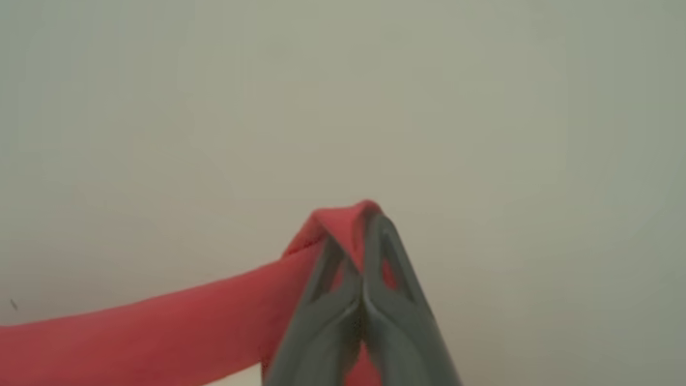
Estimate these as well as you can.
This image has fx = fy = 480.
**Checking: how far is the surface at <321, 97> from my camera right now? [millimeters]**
298

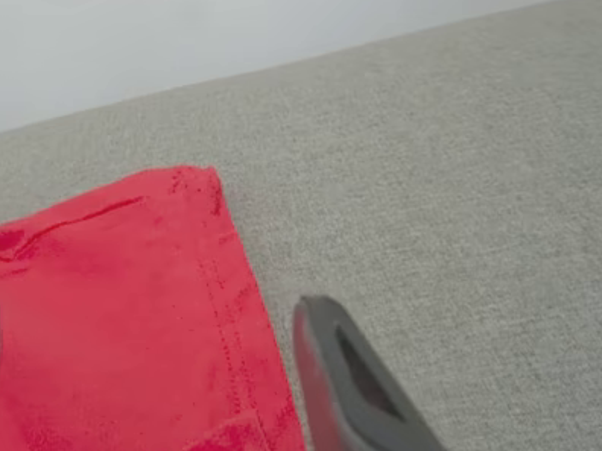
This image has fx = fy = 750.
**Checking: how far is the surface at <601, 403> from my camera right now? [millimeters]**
223

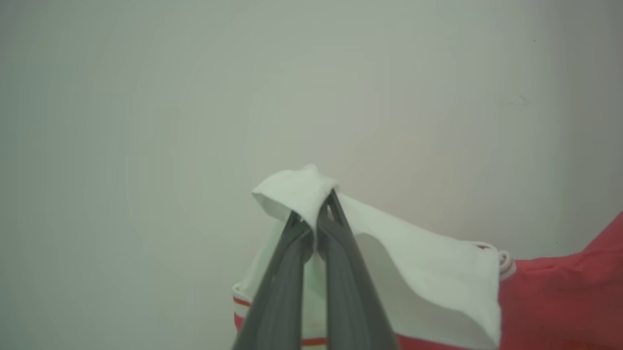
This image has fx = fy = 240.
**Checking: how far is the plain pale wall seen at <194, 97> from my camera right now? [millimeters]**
267

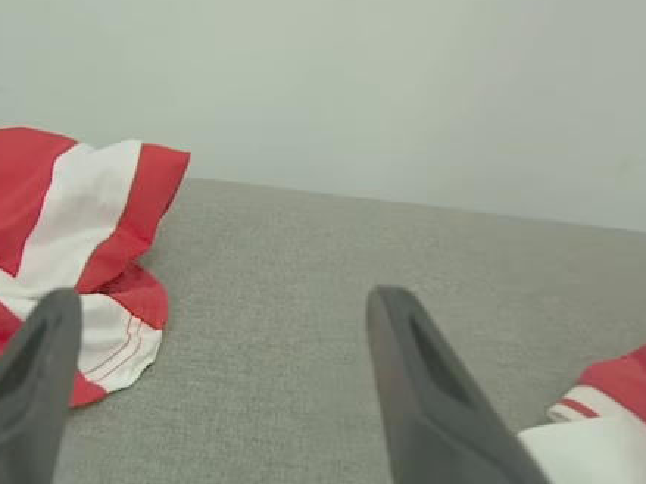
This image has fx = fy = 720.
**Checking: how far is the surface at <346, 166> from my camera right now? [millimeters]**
677

